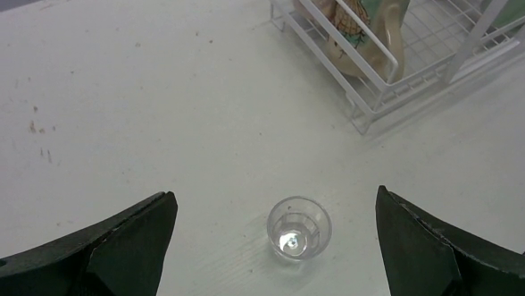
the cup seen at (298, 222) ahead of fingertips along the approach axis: 13.9 centimetres
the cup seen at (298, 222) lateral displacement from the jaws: right by 1.8 centimetres
